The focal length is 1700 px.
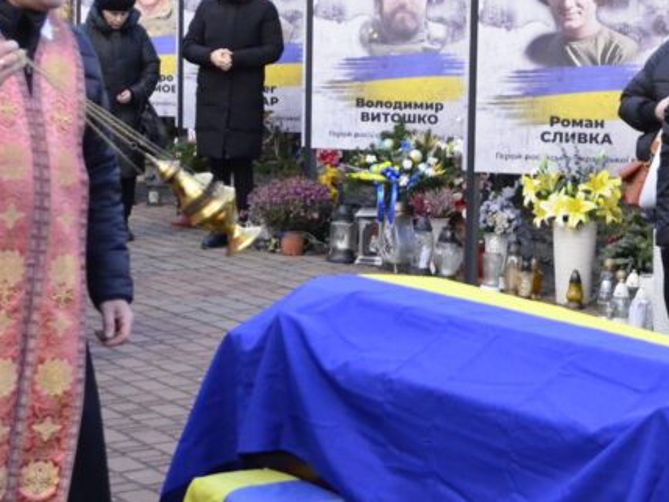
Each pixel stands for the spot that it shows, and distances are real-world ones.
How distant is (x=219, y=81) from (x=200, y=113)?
0.92 ft

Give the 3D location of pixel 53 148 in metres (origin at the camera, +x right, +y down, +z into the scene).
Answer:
(-0.69, -0.25, 4.31)

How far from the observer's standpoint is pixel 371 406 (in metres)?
4.34

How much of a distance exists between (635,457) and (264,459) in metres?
1.63

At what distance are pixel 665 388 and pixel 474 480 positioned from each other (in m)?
0.56

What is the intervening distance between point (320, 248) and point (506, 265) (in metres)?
2.09

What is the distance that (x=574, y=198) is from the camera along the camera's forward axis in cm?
996

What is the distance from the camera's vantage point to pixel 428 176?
11535 millimetres

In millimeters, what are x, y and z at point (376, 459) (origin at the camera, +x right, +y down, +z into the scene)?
(108, 529, 4342)

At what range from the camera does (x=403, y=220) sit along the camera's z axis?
11350 millimetres

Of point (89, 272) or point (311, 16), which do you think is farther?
point (311, 16)

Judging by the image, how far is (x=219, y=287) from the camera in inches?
431

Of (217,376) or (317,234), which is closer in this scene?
(217,376)

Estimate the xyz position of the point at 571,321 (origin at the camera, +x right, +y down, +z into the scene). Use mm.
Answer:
(613, 184, 4382)

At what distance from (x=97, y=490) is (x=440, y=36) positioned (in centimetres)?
736

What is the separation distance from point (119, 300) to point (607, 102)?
6.09 metres

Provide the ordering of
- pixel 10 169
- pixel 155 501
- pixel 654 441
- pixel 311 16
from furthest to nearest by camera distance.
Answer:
pixel 311 16
pixel 155 501
pixel 10 169
pixel 654 441

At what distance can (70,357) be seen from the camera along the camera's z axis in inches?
175

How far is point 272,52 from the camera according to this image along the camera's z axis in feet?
40.3

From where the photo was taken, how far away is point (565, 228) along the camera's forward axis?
32.9 ft

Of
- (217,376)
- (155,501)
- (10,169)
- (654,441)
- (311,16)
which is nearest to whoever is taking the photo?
(654,441)

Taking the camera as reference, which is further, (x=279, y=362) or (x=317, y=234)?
(x=317, y=234)

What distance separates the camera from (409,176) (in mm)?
11461
